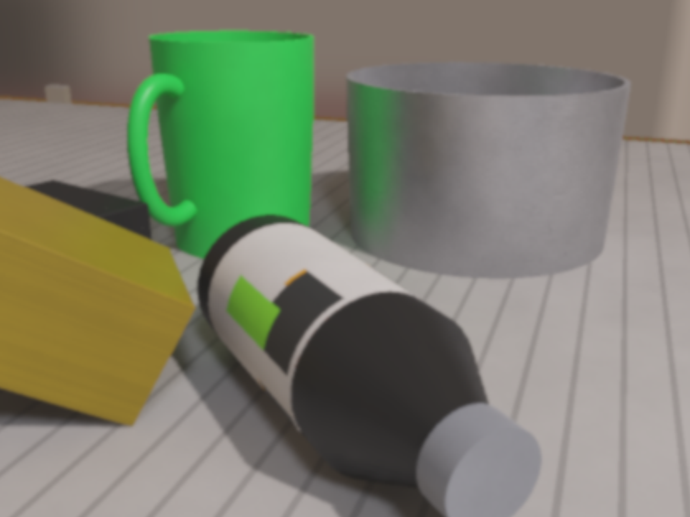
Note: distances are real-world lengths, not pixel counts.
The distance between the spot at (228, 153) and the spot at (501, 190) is 140 millimeters.
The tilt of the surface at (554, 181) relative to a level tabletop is 88°.
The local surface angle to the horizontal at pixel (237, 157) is 87°.
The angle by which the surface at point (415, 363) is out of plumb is 61°.
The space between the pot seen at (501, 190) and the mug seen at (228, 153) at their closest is 18 millimeters.
